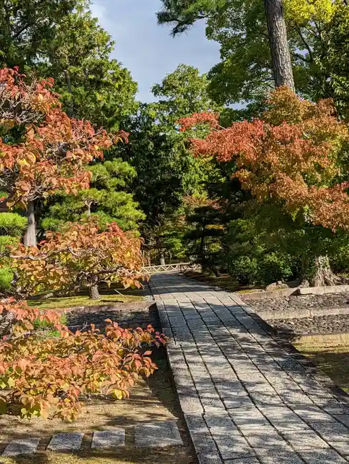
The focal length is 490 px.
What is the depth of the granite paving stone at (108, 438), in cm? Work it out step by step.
Edge pixels: (91, 439), (125, 437)
Real span ≈ 32.7 cm
Apparent span = √((125 - 91)² + (439 - 437)²) = 34 px
Distance from the camera = focal length × real span / apparent span = 490 × 32.7 / 34 = 471.3 cm
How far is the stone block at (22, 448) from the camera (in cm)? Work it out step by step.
Edge pixels: (4, 449), (38, 445)
Real span ≈ 32.7 cm
Apparent span = √((38 - 4)² + (449 - 445)²) = 34 px
Distance from the camera = focal length × real span / apparent span = 490 × 32.7 / 34 = 471.3 cm
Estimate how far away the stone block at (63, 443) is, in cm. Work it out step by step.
Edge pixels: (49, 441), (82, 441)
Real span ≈ 31.9 cm
Apparent span = 82 - 49 = 33 px
Distance from the camera = focal length × real span / apparent span = 490 × 31.9 / 33 = 473.7 cm
